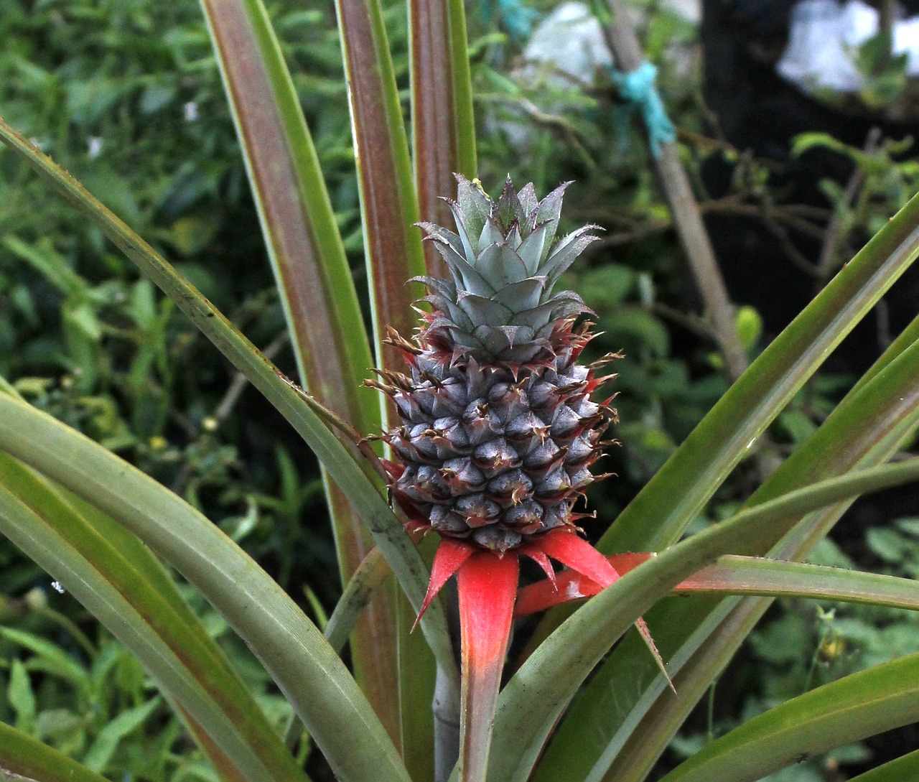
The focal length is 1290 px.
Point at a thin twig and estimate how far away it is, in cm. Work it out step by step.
Pixel: (838, 215)
Edge pixels: (814, 292), (875, 127)
Size in pixels = sqrt((875 - 814)^2 + (292 - 127)^2) = 176 px
Real size ≈ 14.7 cm
Depth = focal length * real size / size in pixels = 1290 * 14.7 / 176 = 107.7 cm
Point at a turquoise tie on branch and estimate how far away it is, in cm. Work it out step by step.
Pixel: (645, 104)
Edge pixels: (630, 72), (660, 155)
Size in pixels = sqrt((660 - 630)^2 + (155 - 72)^2) = 88 px
Real size ≈ 6.8 cm
Depth = focal length * real size / size in pixels = 1290 * 6.8 / 88 = 99.7 cm
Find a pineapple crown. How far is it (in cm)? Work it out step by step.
Pixel: (504, 276)
Edge pixels: (491, 360), (509, 178)
Size in pixels = sqrt((509 - 491)^2 + (360 - 178)^2) = 183 px
Real size ≈ 8.1 cm
Depth = focal length * real size / size in pixels = 1290 * 8.1 / 183 = 57.1 cm
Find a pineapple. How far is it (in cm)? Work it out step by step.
Pixel: (498, 378)
Edge pixels: (484, 548), (509, 179)
Size in pixels = sqrt((509 - 484)^2 + (548 - 179)^2) = 370 px
Real size ≈ 16.4 cm
Depth = focal length * real size / size in pixels = 1290 * 16.4 / 370 = 57.2 cm
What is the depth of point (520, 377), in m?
0.573
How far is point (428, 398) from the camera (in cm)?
57.9
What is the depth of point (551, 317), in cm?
58.1
